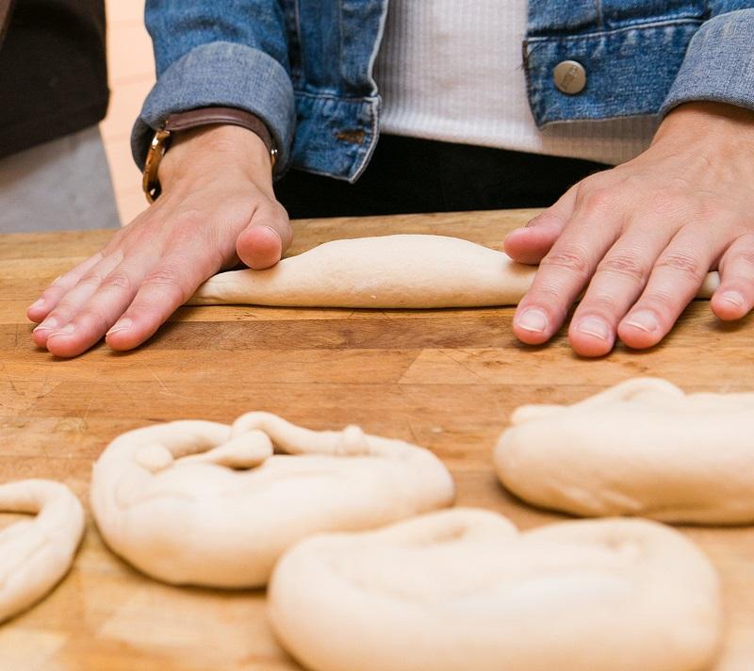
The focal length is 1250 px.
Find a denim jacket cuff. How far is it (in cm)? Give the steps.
Location: (221, 89)
Edge pixels: (144, 102), (291, 89)
Size in pixels = √((291 - 144)² + (102 - 89)²) = 148 px
Physical size ≈ 7.3 cm
Depth = focal length · physical size / size in pixels = 1250 · 7.3 / 148 = 61.7 cm
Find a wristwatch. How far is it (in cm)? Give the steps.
Location: (196, 122)
Edge pixels: (144, 161), (256, 116)
Size in pixels = √((256 - 144)² + (161 - 116)²) = 121 px
Physical size ≈ 6.0 cm
Depth = focal length · physical size / size in pixels = 1250 · 6.0 / 121 = 62.0 cm
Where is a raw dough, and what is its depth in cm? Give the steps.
Location: (385, 276)
Edge pixels: (196, 291), (716, 276)
Size in pixels = √((716 - 196)² + (291 - 276)²) = 520 px
Physical size ≈ 22.0 cm
Depth = focal length · physical size / size in pixels = 1250 · 22.0 / 520 = 52.9 cm
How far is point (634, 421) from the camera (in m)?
0.397
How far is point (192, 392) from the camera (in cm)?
48.6
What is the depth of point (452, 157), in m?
0.652
